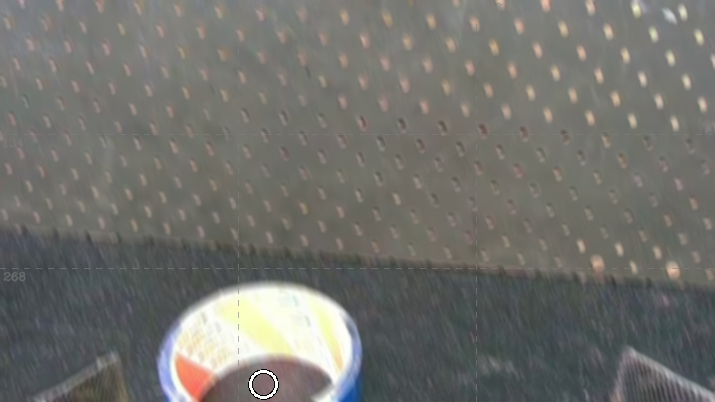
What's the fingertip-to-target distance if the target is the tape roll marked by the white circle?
8.0 in.

